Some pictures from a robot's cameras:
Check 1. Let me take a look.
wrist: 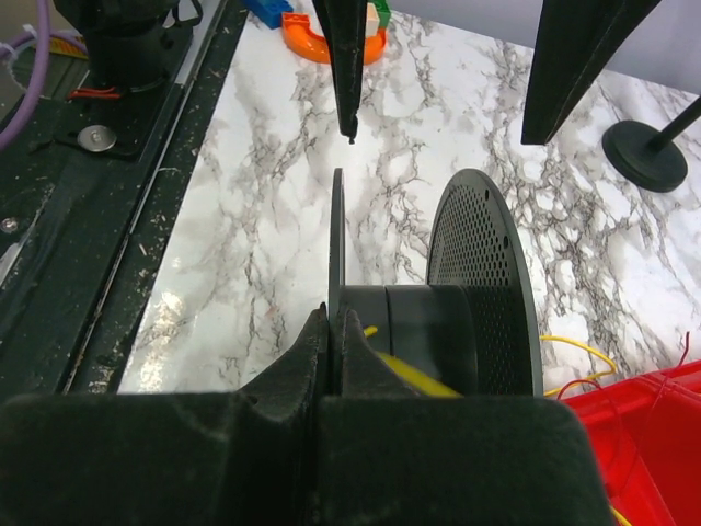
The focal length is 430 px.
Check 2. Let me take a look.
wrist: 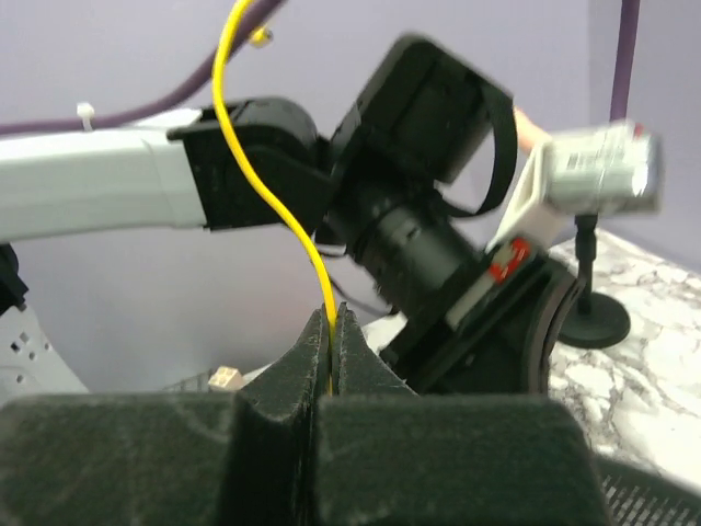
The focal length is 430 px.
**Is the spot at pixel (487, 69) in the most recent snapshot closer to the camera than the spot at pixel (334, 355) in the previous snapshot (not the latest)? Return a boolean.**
False

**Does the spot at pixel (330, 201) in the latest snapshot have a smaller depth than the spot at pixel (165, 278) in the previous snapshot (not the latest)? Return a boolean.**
True

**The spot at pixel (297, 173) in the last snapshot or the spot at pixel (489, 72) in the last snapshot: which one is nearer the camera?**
spot at pixel (297, 173) in the last snapshot

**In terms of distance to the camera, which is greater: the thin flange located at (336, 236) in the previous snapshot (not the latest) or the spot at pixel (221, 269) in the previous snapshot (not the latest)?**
spot at pixel (221, 269) in the previous snapshot (not the latest)

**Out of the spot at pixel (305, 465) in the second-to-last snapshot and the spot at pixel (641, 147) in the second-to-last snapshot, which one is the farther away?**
spot at pixel (641, 147) in the second-to-last snapshot

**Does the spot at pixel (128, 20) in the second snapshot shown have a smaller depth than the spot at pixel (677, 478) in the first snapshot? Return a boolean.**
False

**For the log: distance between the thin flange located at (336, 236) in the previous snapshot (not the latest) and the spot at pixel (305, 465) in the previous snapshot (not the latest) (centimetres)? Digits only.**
10.0

